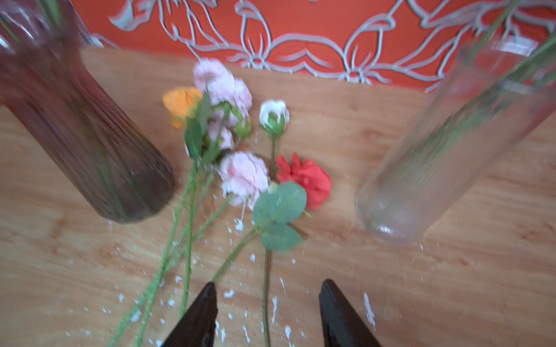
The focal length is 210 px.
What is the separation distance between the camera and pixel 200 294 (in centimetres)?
8.3

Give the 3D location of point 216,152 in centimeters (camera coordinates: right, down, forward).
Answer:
(-9.2, -3.0, 31.0)

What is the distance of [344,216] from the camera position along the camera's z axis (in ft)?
0.985

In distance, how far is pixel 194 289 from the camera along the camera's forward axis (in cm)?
24.5

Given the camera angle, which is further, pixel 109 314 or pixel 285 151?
pixel 285 151

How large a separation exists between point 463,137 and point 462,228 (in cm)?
18.1

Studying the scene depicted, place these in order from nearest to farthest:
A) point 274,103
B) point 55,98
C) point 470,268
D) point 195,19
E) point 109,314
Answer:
1. point 55,98
2. point 109,314
3. point 470,268
4. point 274,103
5. point 195,19

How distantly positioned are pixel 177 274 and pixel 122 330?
69 mm

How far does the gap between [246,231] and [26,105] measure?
0.231 metres

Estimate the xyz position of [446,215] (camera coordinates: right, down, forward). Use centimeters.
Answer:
(23.2, 5.4, 30.4)

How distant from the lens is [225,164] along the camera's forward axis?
0.288m

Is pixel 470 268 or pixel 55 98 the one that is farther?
pixel 470 268

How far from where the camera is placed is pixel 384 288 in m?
0.251

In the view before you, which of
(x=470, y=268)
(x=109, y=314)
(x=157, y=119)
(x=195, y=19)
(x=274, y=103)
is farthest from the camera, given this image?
(x=195, y=19)

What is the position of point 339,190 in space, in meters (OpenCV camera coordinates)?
(0.091, 0.023, 0.323)

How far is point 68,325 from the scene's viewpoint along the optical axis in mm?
222

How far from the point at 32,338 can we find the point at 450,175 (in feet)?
1.444

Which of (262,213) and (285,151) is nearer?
(262,213)

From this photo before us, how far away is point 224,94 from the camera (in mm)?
324

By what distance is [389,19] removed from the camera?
0.404m

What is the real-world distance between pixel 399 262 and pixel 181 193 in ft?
1.003

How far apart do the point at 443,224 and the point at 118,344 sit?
16.03 inches

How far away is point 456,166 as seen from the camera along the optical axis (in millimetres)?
187
